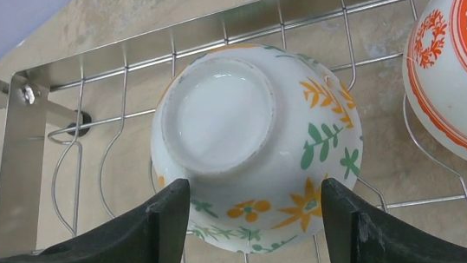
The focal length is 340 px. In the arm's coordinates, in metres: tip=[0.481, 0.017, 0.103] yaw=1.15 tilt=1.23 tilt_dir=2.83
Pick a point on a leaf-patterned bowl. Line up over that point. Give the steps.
Leaf-patterned bowl: at (255, 123)
Where the gripper would land: (255, 186)
Offset right in the image ≈ 0.005 m
Offset up in the image ≈ 0.022 m
Image right, in the arm's axes = (cos(yaw), sin(yaw)) = (cos(1.15), sin(1.15)) = (0.408, 0.913)
Image up, in the arm's axes = (-sin(yaw), cos(yaw)) = (-0.913, 0.408)
Move = offset right × image right + offset up × image up = 0.005 × (0.408, 0.913) + 0.022 × (-0.913, 0.408) = (-0.018, 0.014) m
Goal = tip + move = (0.481, 0.017) + (-0.018, 0.014) = (0.463, 0.031) m
Distance to move = √((-0.018)² + 0.014²) = 0.023 m
Lined up already (within 0.02 m)? 0.023 ≥ 0.02, so no
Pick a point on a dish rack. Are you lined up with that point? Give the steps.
Dish rack: at (365, 46)
Where the gripper would land: (255, 186)
Offset right in the image ≈ 0.057 m
Offset up in the image ≈ 0.117 m
Image right, in the arm's axes = (cos(yaw), sin(yaw)) = (cos(1.15), sin(1.15)) = (0.408, 0.913)
Image up, in the arm's axes = (-sin(yaw), cos(yaw)) = (-0.913, 0.408)
Move = offset right × image right + offset up × image up = 0.057 × (0.408, 0.913) + 0.117 × (-0.913, 0.408) = (-0.084, 0.100) m
Goal = tip + move = (0.481, 0.017) + (-0.084, 0.100) = (0.397, 0.117) m
Distance to move = √((-0.084)² + 0.100²) = 0.131 m
Lined up (within 0.02 m)? 0.131 ≥ 0.02, so no
